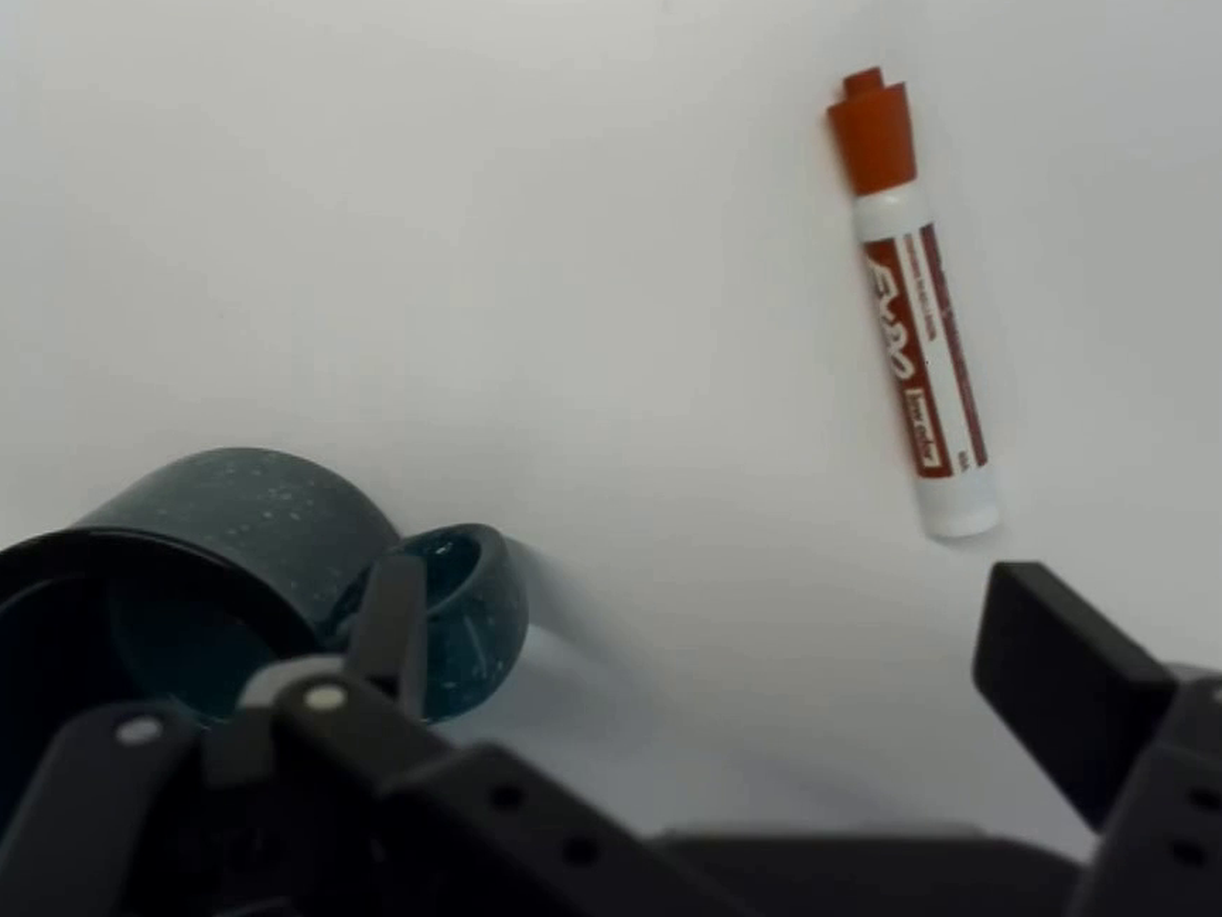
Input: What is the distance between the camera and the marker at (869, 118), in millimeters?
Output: 254 mm
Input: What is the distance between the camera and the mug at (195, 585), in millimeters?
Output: 212 mm
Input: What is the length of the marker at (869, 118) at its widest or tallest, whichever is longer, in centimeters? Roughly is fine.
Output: 13 cm
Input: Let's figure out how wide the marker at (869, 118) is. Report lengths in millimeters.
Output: 18 mm
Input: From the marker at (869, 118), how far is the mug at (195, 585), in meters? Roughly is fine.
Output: 0.19 m
